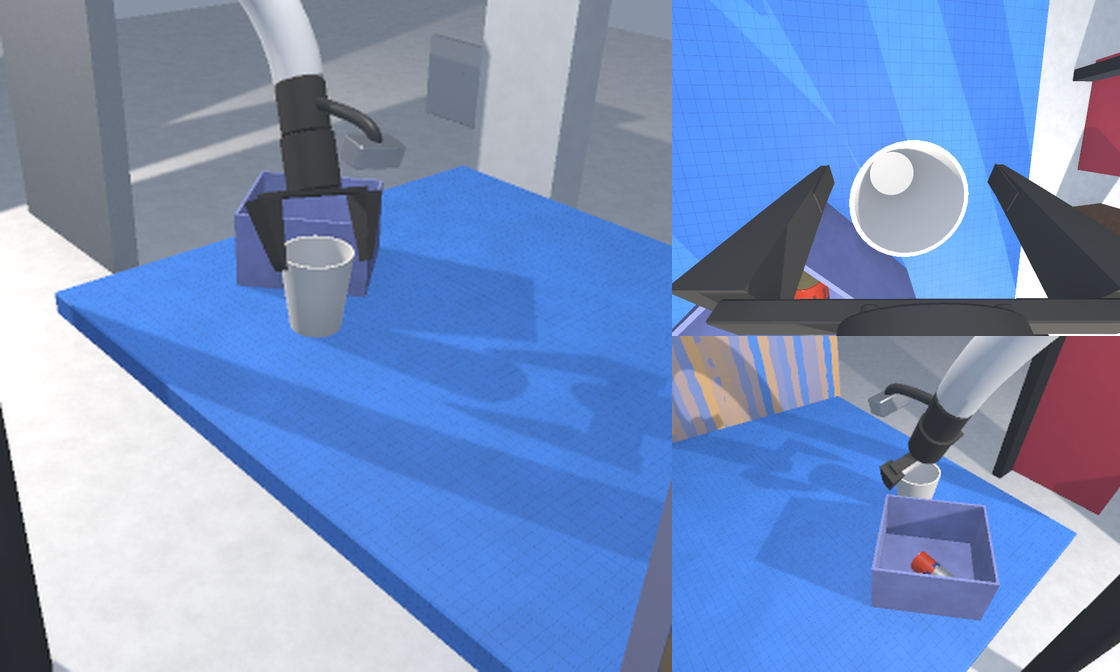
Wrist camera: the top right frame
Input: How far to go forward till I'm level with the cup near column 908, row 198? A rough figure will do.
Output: ~3 centimetres
